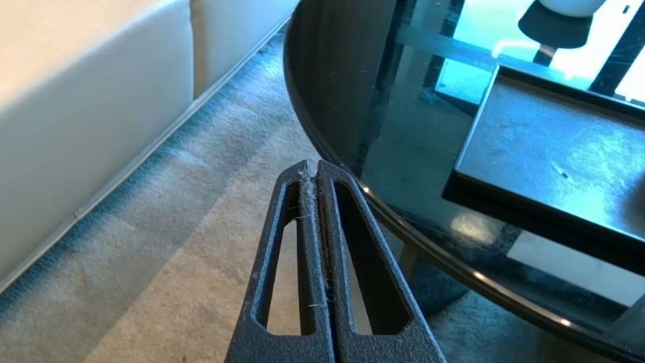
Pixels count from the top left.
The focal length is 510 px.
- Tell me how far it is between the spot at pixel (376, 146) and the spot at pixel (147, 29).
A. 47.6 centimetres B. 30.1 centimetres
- A.
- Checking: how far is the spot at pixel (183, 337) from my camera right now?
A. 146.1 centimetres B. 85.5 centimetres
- B.
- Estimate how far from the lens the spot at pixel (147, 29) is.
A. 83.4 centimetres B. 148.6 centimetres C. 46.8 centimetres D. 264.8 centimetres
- A.
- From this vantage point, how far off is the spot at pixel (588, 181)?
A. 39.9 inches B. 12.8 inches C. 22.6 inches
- C.
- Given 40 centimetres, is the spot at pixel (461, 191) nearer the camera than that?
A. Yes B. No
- B.
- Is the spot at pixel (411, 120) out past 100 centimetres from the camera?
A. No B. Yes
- A.
